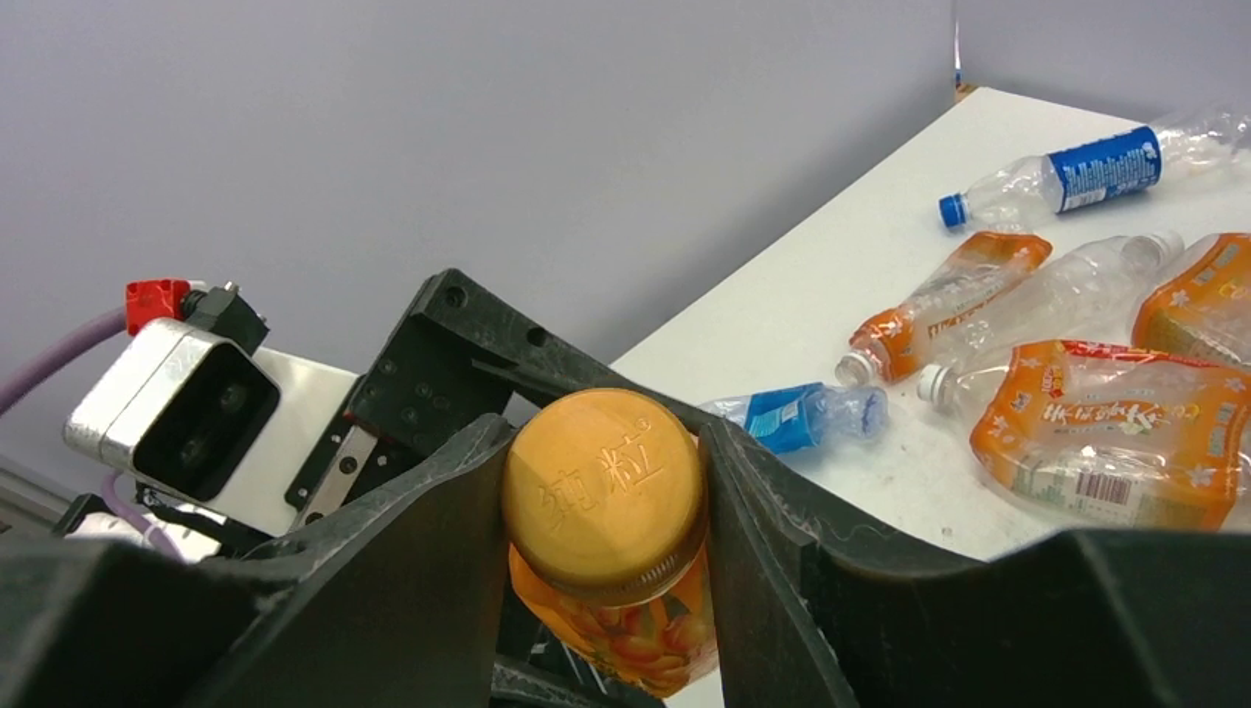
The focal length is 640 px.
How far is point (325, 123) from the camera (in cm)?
50.6
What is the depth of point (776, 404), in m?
0.562
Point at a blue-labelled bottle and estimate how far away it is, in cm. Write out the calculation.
Pixel: (1188, 143)
Edge pixels: (1088, 143), (1106, 198)
Span in the image = √((1106 − 1088)² + (198 − 143)²) = 58 px
Actual span ≈ 5.1 cm
Depth = focal length × actual span / span in the image = 640 × 5.1 / 58 = 56.3 cm
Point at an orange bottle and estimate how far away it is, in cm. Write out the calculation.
Pixel: (605, 487)
Edge pixels: (511, 551), (704, 538)
Span in the image = √((704 − 511)² + (551 − 538)²) = 193 px
Actual span ≈ 3.6 cm
Depth = focal length × actual span / span in the image = 640 × 3.6 / 193 = 11.9 cm
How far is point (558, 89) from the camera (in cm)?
57.8
